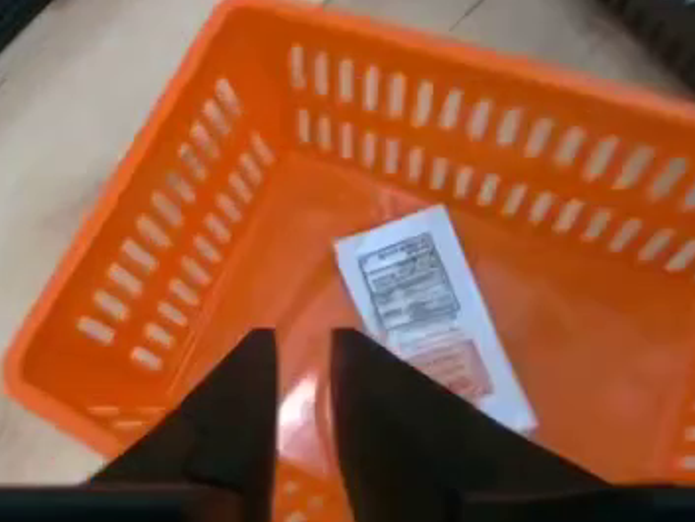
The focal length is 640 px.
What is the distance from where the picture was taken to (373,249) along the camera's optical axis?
186 millimetres

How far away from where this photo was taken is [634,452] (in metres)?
0.17

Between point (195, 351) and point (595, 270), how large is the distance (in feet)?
0.38

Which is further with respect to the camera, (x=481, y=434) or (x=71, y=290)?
(x=71, y=290)

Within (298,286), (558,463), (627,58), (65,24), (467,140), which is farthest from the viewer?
(65,24)

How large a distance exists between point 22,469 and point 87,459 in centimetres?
2.1

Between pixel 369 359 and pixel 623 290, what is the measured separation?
11.5 centimetres

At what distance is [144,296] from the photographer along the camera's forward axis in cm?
16.3

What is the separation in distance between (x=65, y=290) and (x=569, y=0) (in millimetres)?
184

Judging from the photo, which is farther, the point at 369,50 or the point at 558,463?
the point at 369,50

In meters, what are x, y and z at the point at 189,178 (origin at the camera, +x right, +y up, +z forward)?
(-0.041, 0.022, 0.163)

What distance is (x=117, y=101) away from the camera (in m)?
0.22

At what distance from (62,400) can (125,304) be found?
0.101 ft

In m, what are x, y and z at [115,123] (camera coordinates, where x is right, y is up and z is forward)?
(-0.084, 0.050, 0.220)

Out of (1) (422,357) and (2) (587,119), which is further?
(1) (422,357)

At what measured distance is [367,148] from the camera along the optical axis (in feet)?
0.61

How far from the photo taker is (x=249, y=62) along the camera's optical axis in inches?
6.58

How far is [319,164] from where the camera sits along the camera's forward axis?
0.664 feet

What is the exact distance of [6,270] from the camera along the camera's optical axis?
20.2cm

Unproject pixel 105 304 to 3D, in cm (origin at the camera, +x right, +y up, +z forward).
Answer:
(-6.2, -1.1, 15.6)

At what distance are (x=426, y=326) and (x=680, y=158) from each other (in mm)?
71

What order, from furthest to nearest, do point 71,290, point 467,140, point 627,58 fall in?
1. point 627,58
2. point 467,140
3. point 71,290

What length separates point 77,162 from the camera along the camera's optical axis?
0.22m
